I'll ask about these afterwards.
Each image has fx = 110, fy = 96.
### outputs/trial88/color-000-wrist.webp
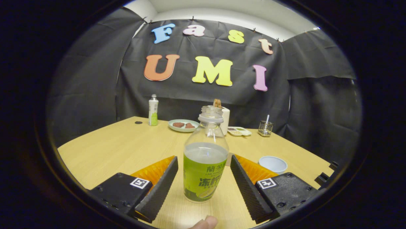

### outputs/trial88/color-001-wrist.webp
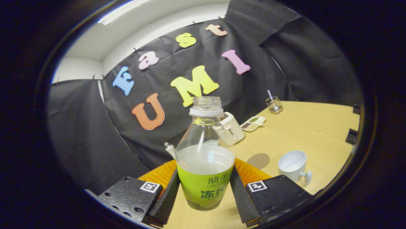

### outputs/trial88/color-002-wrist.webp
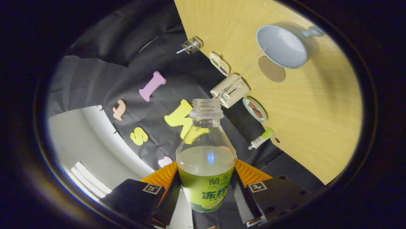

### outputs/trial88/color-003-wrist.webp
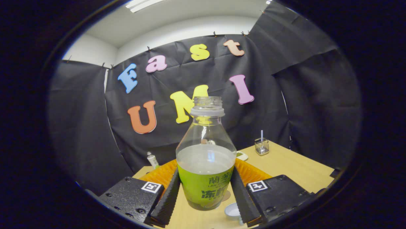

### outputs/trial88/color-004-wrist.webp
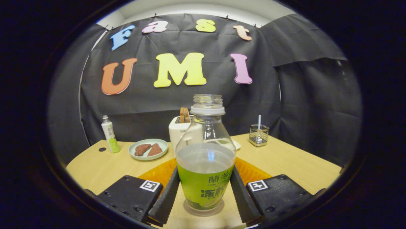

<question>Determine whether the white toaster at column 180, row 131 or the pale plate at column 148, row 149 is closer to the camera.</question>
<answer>the white toaster</answer>
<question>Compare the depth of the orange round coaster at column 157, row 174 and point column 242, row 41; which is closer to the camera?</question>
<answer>the orange round coaster at column 157, row 174</answer>
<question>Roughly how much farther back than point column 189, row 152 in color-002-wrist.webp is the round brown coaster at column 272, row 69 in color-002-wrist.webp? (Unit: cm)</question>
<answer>roughly 16.7 centimeters</answer>
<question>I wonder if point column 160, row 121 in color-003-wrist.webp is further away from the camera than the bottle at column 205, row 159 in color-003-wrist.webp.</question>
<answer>yes</answer>
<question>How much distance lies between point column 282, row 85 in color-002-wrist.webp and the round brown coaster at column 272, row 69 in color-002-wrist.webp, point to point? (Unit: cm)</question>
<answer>roughly 7.0 centimeters</answer>
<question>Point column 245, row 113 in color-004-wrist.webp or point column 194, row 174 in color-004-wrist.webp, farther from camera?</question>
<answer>point column 245, row 113 in color-004-wrist.webp</answer>
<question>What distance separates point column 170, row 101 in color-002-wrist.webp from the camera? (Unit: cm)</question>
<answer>roughly 81.0 centimeters</answer>
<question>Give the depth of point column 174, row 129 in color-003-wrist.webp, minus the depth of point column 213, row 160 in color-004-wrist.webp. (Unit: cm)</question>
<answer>75.6 centimeters</answer>
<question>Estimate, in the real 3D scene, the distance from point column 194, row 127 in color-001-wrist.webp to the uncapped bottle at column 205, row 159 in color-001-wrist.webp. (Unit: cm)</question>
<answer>roughly 3.2 centimeters</answer>
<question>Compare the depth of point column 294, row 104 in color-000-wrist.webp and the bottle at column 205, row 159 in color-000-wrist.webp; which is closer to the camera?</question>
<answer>the bottle at column 205, row 159 in color-000-wrist.webp</answer>
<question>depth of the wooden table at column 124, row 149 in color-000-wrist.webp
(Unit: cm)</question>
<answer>roughly 25.3 centimeters</answer>
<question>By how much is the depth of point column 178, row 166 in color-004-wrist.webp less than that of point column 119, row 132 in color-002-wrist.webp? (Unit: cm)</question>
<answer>76.3 centimeters</answer>
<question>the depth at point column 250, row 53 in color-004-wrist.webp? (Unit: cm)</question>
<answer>roughly 71.6 centimeters</answer>
